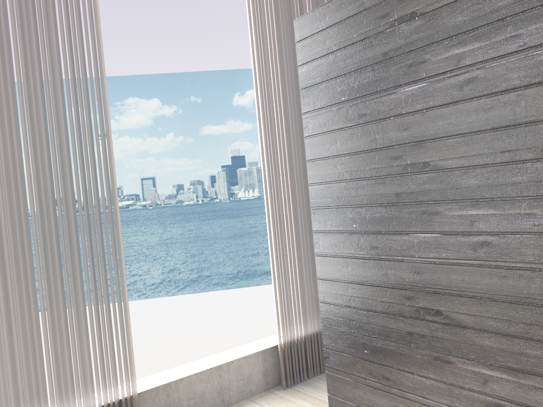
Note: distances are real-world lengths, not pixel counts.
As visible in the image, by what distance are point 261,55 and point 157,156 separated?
2903 centimetres

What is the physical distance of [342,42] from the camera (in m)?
2.25

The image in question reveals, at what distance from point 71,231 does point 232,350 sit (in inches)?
51.9

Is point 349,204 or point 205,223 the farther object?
point 205,223

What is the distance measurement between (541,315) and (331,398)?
4.15 ft

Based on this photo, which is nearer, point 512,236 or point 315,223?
point 512,236

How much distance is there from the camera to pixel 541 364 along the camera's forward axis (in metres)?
1.65

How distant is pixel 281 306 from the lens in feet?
9.71

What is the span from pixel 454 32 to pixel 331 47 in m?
0.66

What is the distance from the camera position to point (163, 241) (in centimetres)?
3102

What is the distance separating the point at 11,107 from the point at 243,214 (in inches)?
1168

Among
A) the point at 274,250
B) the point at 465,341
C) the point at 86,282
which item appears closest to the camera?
the point at 465,341

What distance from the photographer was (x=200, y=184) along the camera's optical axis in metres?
31.3

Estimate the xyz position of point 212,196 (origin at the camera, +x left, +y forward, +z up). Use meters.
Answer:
(3.95, 31.42, 0.44)

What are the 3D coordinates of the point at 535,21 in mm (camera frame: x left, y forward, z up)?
(-882, 1569, 608)

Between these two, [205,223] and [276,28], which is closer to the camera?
[276,28]

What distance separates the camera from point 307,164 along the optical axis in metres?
2.51

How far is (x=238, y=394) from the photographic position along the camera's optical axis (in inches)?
111

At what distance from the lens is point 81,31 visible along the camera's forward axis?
231cm

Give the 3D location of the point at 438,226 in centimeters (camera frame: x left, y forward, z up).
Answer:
(-68, 192, -9)

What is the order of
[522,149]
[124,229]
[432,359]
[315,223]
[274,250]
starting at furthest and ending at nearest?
1. [124,229]
2. [274,250]
3. [315,223]
4. [432,359]
5. [522,149]

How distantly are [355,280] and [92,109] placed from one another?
31151 millimetres

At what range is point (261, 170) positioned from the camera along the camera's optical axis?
31851 mm
